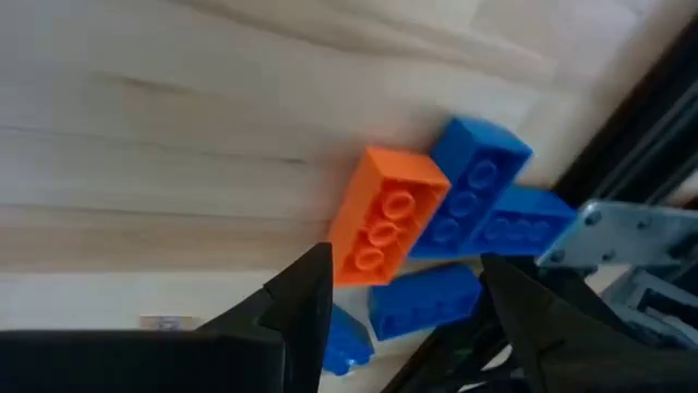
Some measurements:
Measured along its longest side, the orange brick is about 65 mm.
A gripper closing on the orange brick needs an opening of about 35 mm.
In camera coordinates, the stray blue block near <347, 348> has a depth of 211 mm.
